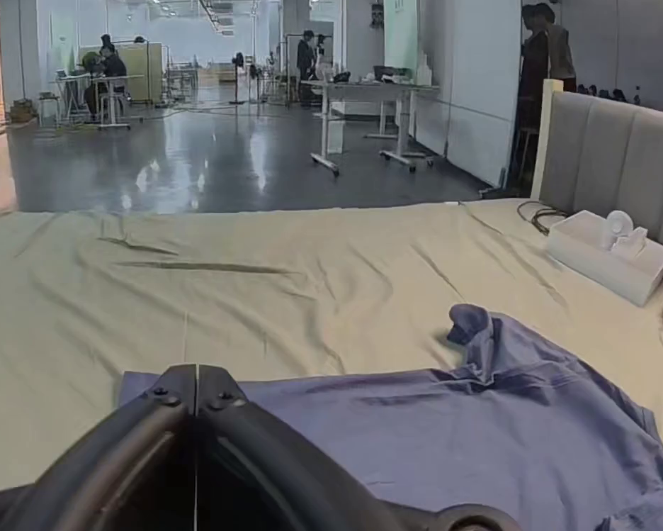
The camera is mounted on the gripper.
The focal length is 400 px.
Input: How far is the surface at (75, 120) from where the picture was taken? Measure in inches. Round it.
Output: I'd say 202 inches.
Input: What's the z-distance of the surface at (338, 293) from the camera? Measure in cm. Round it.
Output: It's about 70 centimeters away.
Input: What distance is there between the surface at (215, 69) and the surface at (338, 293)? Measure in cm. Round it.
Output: I'd say 644 centimeters.
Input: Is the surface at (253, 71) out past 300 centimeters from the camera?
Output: yep
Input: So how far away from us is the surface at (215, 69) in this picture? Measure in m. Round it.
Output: I'd say 5.92 meters.
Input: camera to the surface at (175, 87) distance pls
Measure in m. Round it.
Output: Roughly 5.92 meters from the viewpoint.
